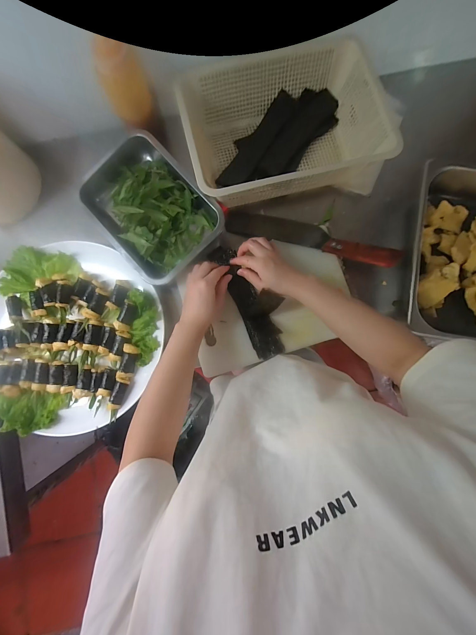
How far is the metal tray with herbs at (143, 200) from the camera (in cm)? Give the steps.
Opposite edges: (106, 158), (198, 257)
Physical span ≈ 26.7 cm
Apparent span = √((198 − 106)² + (257 − 158)²) = 135 px
Focal length ≈ 240 px
Depth = focal length × physical span / apparent span = 240 × 26.7 / 135 = 47.5 cm
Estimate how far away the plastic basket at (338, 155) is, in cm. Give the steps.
Opposite edges: (187, 145), (394, 105)
Physical span ≈ 39.4 cm
Apparent span = √((394 − 187)² + (145 − 105)²) = 211 px
Depth = focal length × physical span / apparent span = 240 × 39.4 / 211 = 44.8 cm
